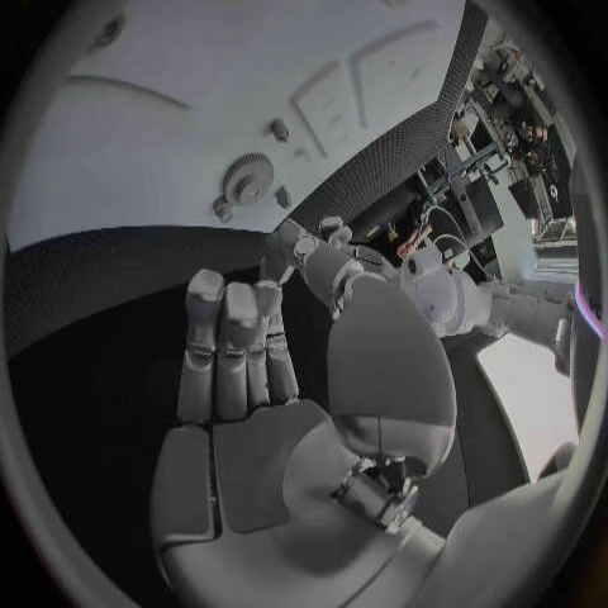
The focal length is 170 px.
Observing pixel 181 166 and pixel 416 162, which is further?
pixel 416 162

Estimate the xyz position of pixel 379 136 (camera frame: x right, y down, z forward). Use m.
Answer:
(0.130, -0.217, 0.209)

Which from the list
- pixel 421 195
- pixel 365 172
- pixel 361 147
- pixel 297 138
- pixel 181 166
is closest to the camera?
pixel 181 166

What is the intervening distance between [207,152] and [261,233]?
0.709 feet

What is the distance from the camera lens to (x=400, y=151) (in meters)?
0.289

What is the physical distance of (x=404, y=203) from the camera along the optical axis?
105.2cm

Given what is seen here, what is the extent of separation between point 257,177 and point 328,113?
0.093m

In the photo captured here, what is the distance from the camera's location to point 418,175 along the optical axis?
0.797 meters

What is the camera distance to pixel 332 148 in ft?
0.628

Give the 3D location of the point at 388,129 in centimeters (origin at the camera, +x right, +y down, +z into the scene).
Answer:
(14.4, -22.5, 20.0)

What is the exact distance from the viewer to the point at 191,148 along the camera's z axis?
102 millimetres

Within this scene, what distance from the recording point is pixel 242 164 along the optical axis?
143 mm

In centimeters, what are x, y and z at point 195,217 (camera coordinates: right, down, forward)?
(-12.4, -8.2, 17.3)

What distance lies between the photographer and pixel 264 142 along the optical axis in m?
0.141

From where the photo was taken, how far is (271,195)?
0.232 metres

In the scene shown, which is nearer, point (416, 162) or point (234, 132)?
point (234, 132)

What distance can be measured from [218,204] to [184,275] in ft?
0.543

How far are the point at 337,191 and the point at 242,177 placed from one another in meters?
0.258

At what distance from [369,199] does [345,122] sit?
40.3cm

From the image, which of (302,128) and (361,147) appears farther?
(361,147)

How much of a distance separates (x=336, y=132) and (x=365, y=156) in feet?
0.448

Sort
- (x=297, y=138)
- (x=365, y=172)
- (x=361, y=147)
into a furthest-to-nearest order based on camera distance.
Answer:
(x=365, y=172), (x=361, y=147), (x=297, y=138)

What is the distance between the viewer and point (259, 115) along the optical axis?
112 millimetres
